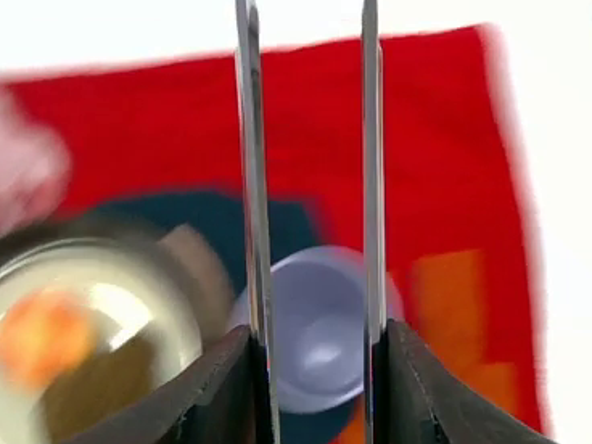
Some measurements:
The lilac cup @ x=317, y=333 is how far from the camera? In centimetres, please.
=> 33 centimetres
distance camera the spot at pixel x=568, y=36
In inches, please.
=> 18 inches
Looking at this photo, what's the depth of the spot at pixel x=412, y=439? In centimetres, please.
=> 9 centimetres
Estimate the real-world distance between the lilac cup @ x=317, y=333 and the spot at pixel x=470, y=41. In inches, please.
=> 10 inches
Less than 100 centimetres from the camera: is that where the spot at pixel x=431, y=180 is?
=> yes
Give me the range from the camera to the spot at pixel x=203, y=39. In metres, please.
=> 0.50 metres
